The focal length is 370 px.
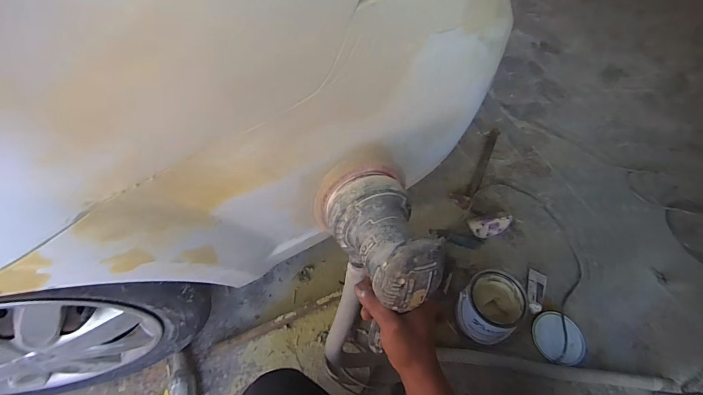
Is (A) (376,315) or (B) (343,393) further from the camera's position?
(B) (343,393)

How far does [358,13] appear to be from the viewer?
1.183 feet

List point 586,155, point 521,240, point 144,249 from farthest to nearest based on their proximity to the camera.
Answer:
point 586,155 → point 521,240 → point 144,249

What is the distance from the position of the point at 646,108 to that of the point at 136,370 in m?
2.052

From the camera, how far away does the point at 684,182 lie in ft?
4.646

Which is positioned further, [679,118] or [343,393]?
[679,118]

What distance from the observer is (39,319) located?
0.569 metres

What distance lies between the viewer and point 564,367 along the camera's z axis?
92.5 centimetres

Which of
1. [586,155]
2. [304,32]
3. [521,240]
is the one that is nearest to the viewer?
[304,32]

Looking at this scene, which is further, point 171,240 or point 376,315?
point 171,240

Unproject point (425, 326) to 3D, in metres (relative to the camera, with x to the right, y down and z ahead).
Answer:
(0.090, 0.159, 0.447)

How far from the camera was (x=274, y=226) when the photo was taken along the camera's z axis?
0.618m

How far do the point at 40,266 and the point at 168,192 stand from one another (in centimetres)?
14.7

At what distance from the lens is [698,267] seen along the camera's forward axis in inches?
44.69

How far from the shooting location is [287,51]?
356mm

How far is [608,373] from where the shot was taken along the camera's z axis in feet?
3.011

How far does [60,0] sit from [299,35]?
17.6 centimetres

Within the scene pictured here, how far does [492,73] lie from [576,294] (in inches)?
31.36

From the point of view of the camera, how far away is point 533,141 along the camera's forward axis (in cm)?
141.5

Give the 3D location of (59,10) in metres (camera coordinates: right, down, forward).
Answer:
(-0.206, -0.132, 0.270)

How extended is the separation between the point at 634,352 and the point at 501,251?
1.371 feet

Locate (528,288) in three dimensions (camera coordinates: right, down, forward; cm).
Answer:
(51.2, 26.5, 104.8)

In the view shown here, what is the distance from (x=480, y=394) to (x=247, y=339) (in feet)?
1.925
